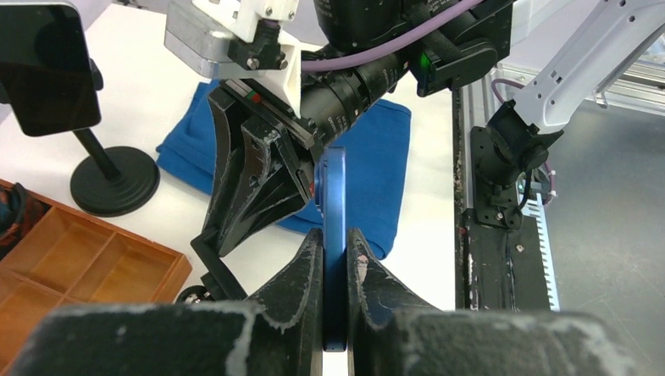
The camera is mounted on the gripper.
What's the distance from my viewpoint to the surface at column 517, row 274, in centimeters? 51.4 cm from the camera.
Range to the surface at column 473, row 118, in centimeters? 67.5 cm from the camera.
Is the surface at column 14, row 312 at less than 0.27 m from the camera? No.
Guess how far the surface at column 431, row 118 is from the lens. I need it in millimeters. Close to 665 mm.
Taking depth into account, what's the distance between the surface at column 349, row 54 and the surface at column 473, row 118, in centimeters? About 49.4 cm.
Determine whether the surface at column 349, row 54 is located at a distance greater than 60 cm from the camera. No.
